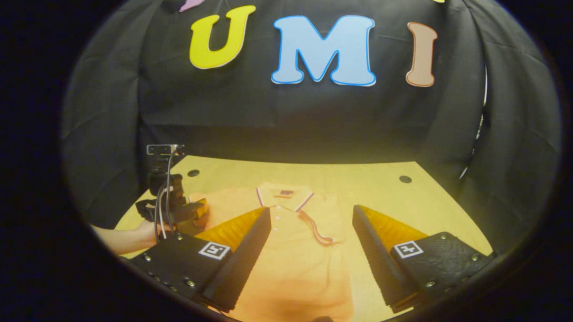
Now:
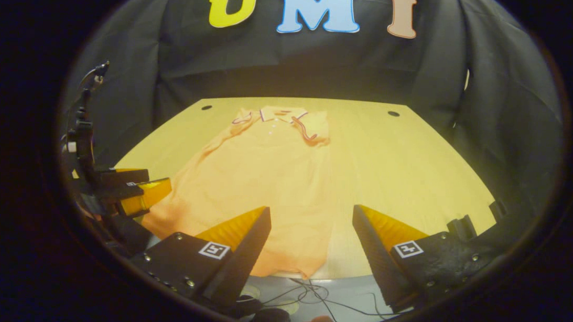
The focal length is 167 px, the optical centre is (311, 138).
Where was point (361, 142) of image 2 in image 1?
hidden
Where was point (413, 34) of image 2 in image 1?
[431, 81]
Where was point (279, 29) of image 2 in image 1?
[274, 78]
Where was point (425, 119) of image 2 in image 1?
[434, 174]
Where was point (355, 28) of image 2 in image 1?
[371, 80]
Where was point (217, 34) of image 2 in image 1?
[201, 77]
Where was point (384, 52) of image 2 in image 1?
[399, 107]
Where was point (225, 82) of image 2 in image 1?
[213, 139]
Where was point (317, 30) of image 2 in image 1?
[323, 81]
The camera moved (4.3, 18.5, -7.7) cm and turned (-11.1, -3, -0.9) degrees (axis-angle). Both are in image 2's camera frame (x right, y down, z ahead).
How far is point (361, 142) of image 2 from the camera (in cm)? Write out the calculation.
Same point in image 1: hidden, so can't triangulate
Depth by eye ≈ 43.2 cm
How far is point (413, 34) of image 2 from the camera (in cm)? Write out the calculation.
Same point in image 1: (431, 81)
Lens distortion: too large to triangulate
Depth by eye ≈ 47.3 cm
